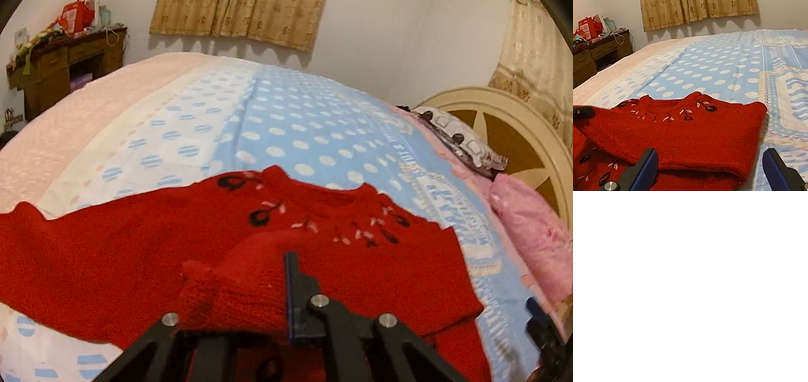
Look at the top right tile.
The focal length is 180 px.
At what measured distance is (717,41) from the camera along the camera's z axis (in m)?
0.981

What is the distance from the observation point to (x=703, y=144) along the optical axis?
0.766 feet

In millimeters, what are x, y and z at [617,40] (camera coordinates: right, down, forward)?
(-1041, -781, 2318)

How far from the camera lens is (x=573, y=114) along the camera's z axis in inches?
10.06

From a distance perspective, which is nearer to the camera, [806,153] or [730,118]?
[806,153]

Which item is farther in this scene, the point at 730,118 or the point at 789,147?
the point at 730,118

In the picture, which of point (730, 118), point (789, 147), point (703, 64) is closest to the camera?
point (789, 147)

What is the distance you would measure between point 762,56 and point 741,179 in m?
0.511

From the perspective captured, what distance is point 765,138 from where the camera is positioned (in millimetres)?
249

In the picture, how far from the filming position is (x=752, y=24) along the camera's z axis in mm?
1986

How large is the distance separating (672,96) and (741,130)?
24.4 centimetres

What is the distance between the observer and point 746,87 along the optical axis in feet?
1.326

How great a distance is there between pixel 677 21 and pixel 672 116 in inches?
84.59

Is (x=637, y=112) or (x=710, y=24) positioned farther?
(x=710, y=24)

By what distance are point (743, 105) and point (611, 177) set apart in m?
0.258

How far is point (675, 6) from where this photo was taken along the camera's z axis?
2169 mm

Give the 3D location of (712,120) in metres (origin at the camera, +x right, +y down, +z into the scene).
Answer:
(0.038, 0.043, 0.306)

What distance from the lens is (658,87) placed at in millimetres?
525

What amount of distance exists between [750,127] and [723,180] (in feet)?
0.313

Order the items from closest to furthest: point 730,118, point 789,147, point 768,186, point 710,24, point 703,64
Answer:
point 768,186 < point 789,147 < point 730,118 < point 703,64 < point 710,24

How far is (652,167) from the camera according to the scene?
0.331ft

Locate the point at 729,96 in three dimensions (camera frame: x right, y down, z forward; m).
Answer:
(0.085, 0.002, 0.387)

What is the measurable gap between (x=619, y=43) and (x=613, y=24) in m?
0.498
